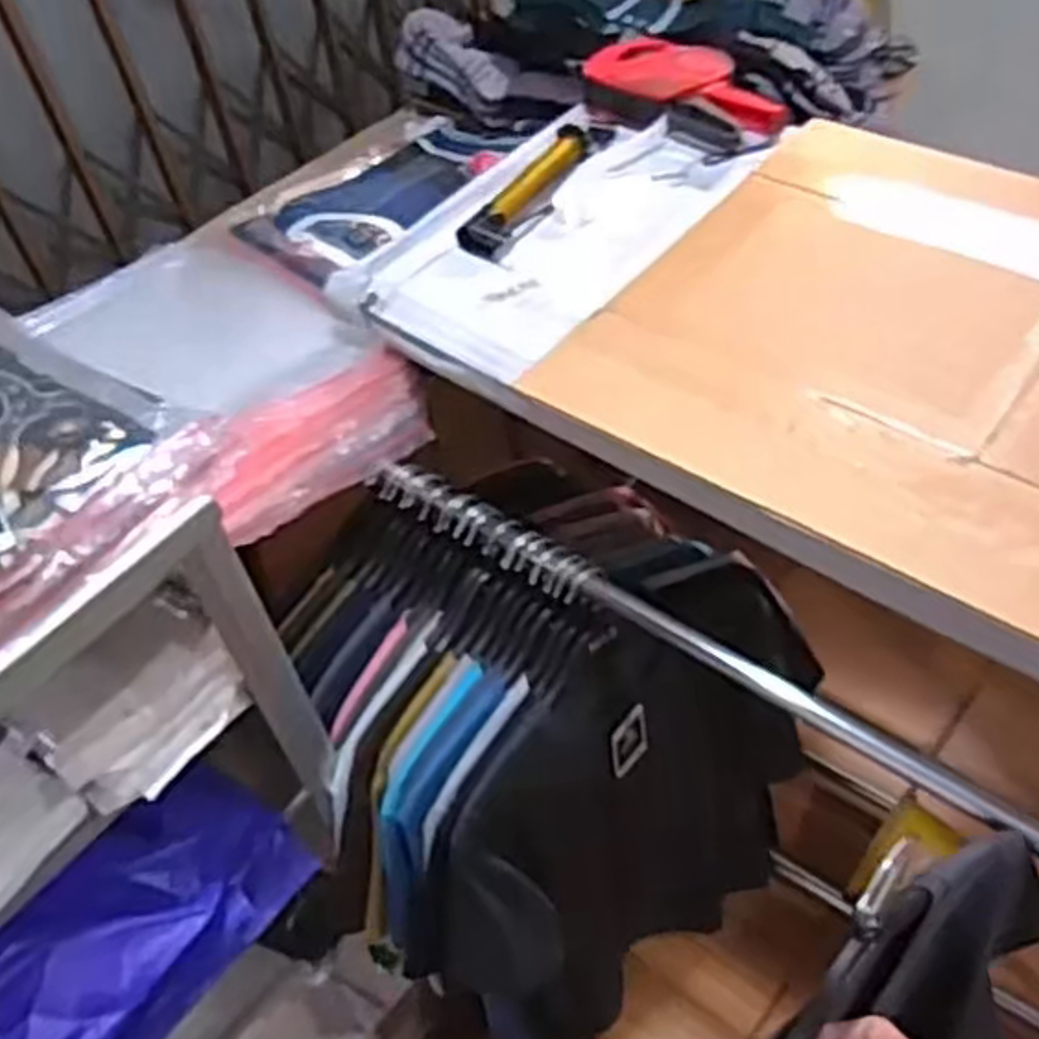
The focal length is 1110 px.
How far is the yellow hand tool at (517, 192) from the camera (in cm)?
112.1
